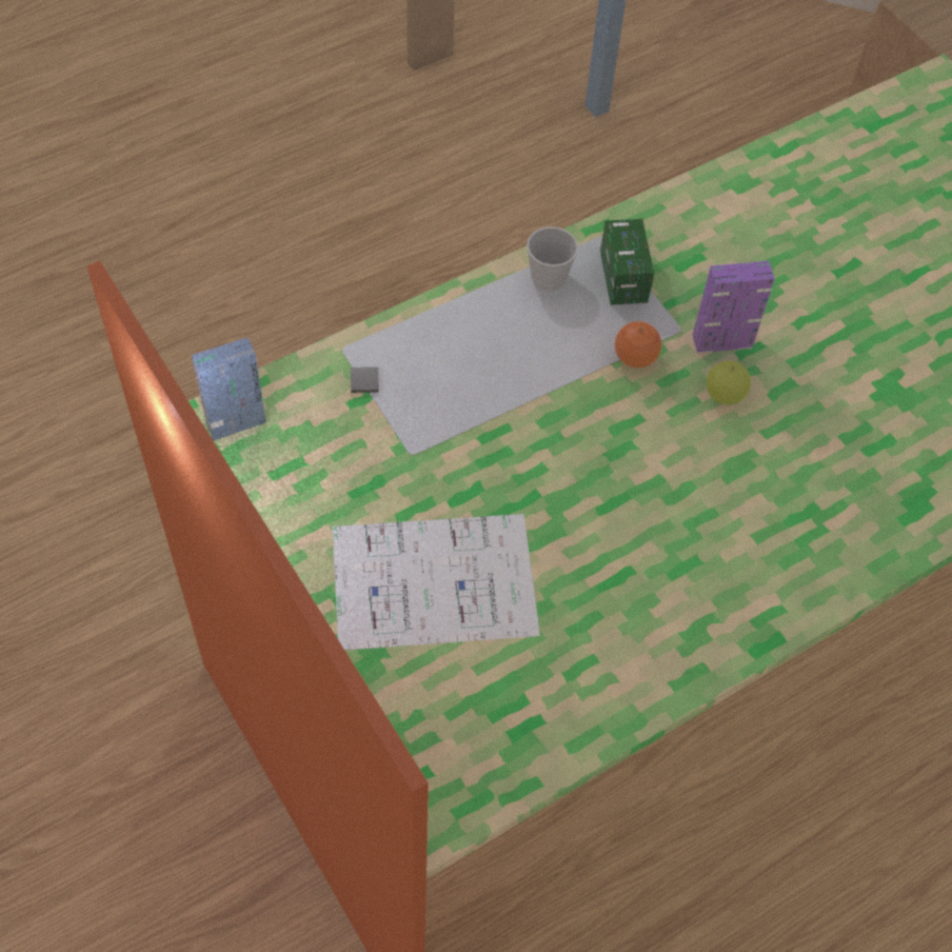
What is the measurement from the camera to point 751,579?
220.8 centimetres

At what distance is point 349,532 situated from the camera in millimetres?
2226

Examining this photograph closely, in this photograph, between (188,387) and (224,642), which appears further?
(188,387)

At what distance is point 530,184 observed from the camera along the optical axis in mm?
3890

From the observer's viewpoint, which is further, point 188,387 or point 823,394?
point 188,387

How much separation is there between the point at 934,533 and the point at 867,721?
37.35 inches

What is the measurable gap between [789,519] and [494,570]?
474 mm

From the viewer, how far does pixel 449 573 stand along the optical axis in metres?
2.194

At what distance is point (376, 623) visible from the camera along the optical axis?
2146 mm

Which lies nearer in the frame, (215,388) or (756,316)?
(215,388)

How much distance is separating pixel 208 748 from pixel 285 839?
0.257 meters

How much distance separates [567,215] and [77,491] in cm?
145.8

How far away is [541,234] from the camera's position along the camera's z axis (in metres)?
2.466

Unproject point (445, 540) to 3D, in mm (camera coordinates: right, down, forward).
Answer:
(-48, 99, 2225)

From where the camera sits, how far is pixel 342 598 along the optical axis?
2.166 m

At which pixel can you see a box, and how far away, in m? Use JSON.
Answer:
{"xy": [229, 388], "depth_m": 2.215}

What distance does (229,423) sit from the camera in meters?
2.286

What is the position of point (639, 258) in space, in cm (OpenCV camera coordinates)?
(27.4, -36.6, 243.4)
